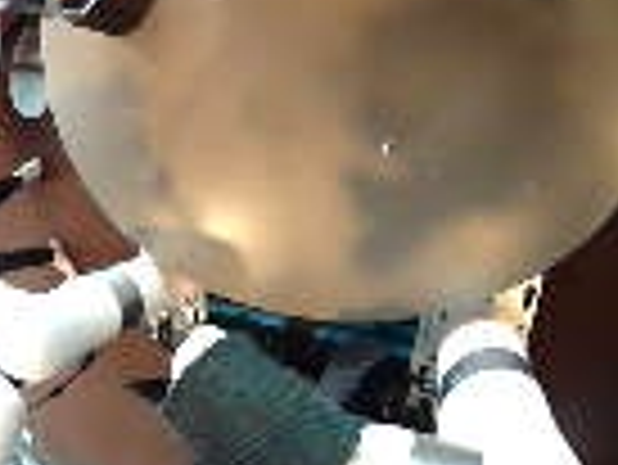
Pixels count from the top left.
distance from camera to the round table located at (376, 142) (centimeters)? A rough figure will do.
It's 34 cm away.
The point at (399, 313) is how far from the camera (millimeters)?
The depth is 367 mm.
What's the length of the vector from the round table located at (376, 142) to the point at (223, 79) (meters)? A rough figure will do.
approx 0.19 m
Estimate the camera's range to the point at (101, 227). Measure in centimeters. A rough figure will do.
Approximately 158 cm.
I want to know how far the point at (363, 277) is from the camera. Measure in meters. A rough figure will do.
The depth is 0.37 m.
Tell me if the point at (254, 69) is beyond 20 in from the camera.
No
